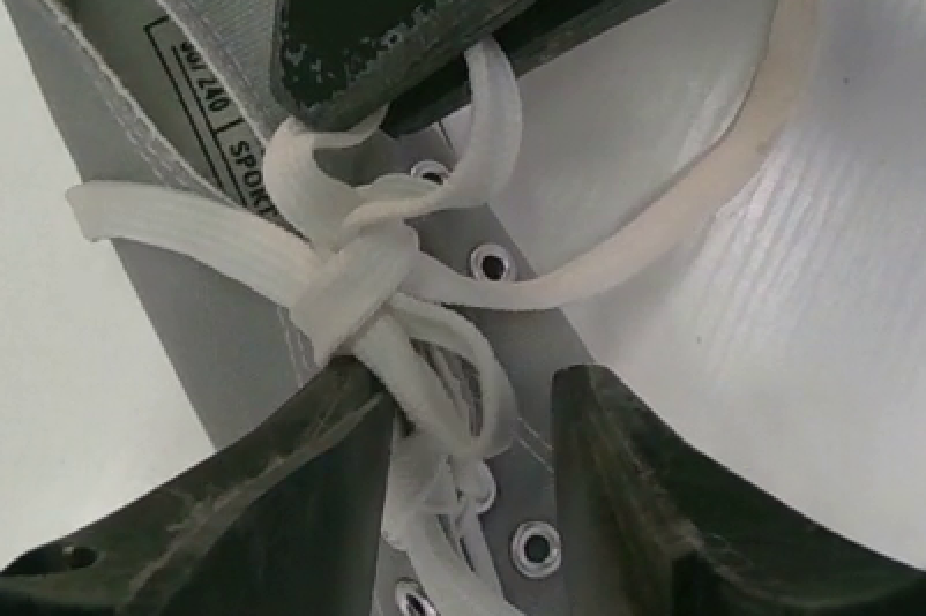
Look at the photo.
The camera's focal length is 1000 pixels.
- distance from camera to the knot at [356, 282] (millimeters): 142
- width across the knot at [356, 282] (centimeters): 1
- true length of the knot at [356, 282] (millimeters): 22
